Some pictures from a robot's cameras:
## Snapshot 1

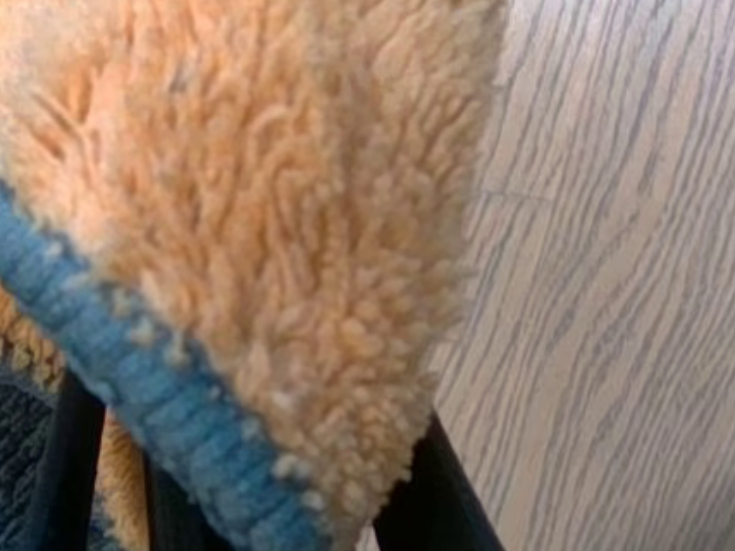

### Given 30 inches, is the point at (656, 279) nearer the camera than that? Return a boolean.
true

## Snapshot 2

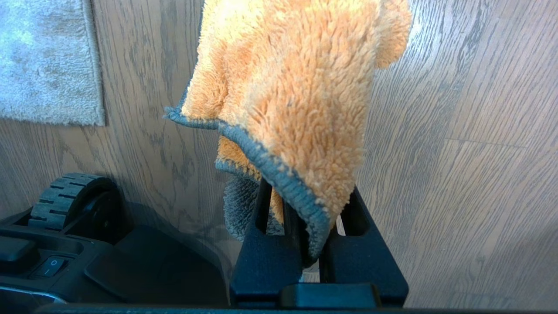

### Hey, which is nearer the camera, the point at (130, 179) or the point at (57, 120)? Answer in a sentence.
Checking the point at (130, 179) against the point at (57, 120), the one with less depth is the point at (57, 120).

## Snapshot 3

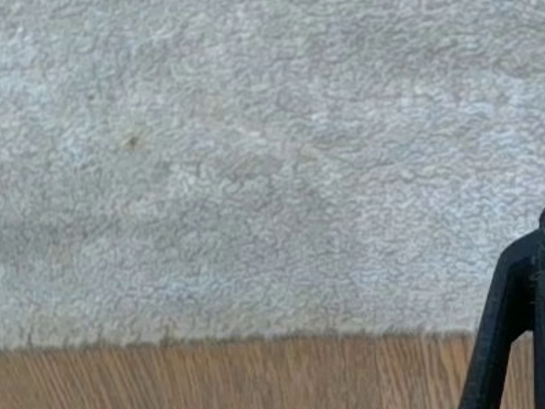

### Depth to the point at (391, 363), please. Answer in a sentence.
The distance from the camera to the point at (391, 363) is 19.2 inches.

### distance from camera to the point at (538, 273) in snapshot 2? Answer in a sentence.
The z-distance from the camera to the point at (538, 273) in snapshot 2 is 20.2 inches.

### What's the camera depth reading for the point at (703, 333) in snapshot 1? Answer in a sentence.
The point at (703, 333) in snapshot 1 is at a depth of 19.1 inches.

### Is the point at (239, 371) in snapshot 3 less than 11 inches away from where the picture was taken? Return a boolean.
false

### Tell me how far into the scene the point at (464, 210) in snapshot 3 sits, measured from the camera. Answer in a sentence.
In camera coordinates, the point at (464, 210) in snapshot 3 has a depth of 17.2 inches.

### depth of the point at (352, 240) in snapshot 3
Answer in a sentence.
The range from the camera to the point at (352, 240) in snapshot 3 is 18.1 inches.

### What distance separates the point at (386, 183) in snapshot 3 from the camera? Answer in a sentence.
From where the picture was taken, the point at (386, 183) in snapshot 3 is about 17.6 inches away.

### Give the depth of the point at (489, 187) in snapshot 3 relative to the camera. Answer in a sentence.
The camera sees the point at (489, 187) in snapshot 3 at a depth of 16.9 inches.

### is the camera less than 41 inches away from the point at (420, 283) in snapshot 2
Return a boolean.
true

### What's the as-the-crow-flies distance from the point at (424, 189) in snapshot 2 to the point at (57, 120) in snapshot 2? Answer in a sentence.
A straight line from the point at (424, 189) in snapshot 2 to the point at (57, 120) in snapshot 2 would be 23.6 inches long.

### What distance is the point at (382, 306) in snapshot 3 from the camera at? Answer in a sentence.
Looking through the camera, the point at (382, 306) in snapshot 3 is about 18.3 inches away.

